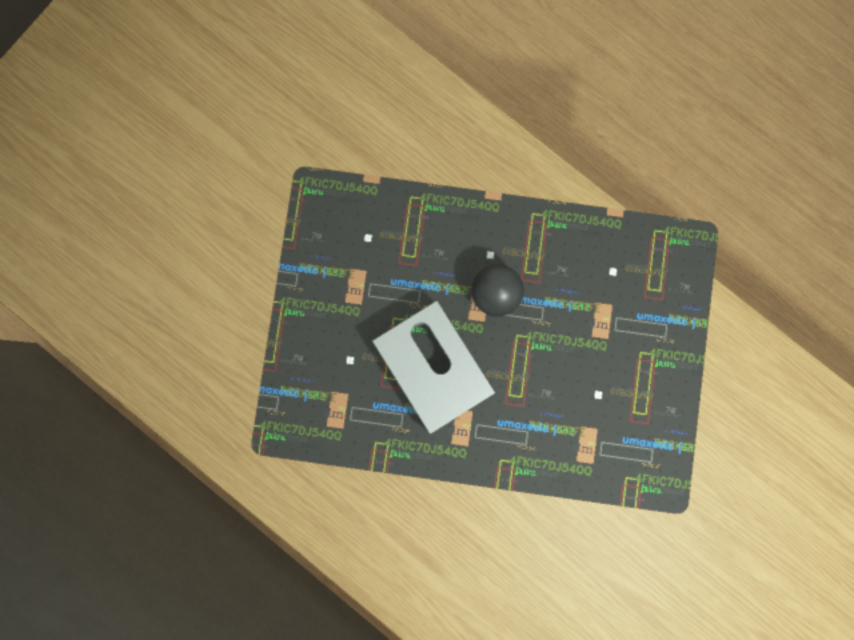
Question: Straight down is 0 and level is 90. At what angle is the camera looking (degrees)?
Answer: 5

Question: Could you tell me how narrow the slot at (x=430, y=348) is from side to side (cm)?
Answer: 2.7

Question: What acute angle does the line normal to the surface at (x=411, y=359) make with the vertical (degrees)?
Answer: 0

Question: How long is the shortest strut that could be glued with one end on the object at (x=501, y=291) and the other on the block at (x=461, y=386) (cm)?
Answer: 4.0

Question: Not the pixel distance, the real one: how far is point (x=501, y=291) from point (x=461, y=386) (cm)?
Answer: 12.8

